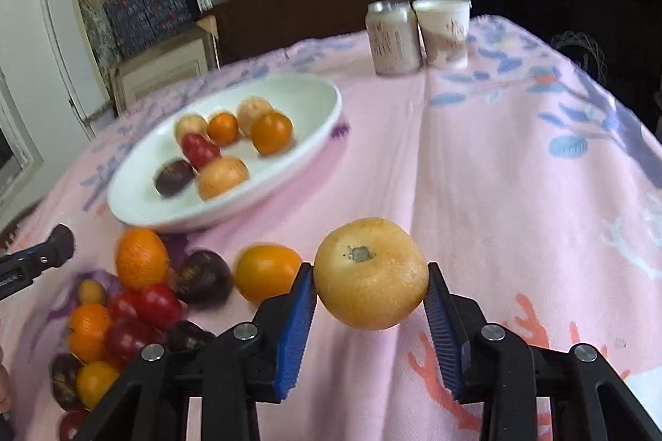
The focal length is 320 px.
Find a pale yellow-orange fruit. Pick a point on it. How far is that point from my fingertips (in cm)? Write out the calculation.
Where the fingertips would meet: at (373, 279), depth ≈ 12.9 cm
Pale yellow-orange fruit: at (372, 273), depth ≈ 10.3 cm
Ahead = object depth - fingertip depth = 10.3 - 12.9 = -2.6 cm
Right of the fingertips ≈ -0.1 cm
Down from the fingertips ≈ -1.0 cm
Straight-line distance = √(ahead² + right² + down²) = √((-2.6)² + (-0.1)² + (-1.0)²) = 2.8 cm
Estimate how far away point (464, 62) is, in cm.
37.5
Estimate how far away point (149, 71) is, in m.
1.089
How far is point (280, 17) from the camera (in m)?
1.025
